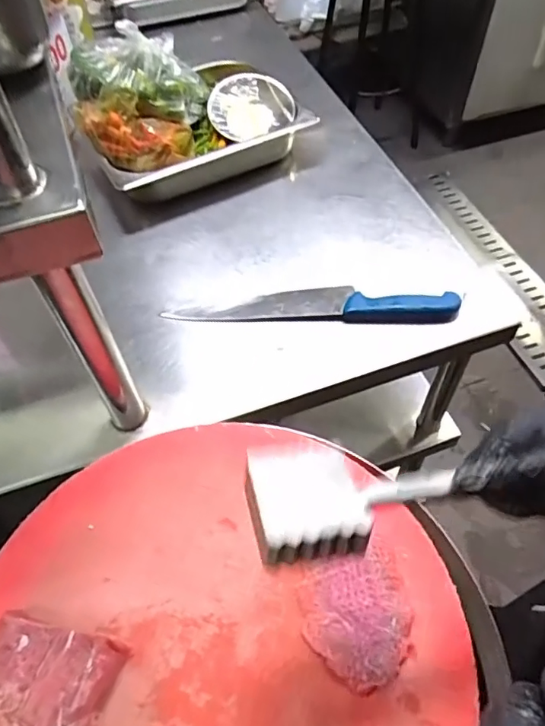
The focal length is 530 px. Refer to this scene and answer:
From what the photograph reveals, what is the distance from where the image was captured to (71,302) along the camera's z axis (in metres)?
0.426

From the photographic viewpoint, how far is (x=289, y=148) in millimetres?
835

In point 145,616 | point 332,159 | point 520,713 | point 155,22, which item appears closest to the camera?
point 520,713

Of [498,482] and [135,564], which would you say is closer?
[498,482]

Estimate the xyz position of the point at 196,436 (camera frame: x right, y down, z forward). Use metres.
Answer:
(-0.073, 0.071, 0.516)

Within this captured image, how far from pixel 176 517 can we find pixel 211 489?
4.0 centimetres

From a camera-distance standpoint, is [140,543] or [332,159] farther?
[332,159]

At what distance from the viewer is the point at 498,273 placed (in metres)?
1.797

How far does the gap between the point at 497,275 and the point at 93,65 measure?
144.6 cm

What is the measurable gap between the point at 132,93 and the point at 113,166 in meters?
0.100

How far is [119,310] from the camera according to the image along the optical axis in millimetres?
676

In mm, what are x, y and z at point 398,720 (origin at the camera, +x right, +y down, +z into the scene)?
(91, 257, 380)

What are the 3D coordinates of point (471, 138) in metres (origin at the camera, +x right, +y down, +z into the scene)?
(0.848, -0.957, 2.279)

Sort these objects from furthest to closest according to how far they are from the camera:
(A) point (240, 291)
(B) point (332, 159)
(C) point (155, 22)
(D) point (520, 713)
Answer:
(C) point (155, 22), (B) point (332, 159), (A) point (240, 291), (D) point (520, 713)

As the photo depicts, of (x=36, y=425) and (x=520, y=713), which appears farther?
(x=36, y=425)

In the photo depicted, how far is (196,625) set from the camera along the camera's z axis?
0.418m

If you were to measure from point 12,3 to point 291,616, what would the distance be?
20.00 inches

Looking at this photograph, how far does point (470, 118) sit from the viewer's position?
2.170m

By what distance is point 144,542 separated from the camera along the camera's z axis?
0.453 metres

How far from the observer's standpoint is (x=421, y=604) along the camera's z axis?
0.421 meters

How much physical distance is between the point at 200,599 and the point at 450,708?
0.659 ft

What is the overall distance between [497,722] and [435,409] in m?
0.602

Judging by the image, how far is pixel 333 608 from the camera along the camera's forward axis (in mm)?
417
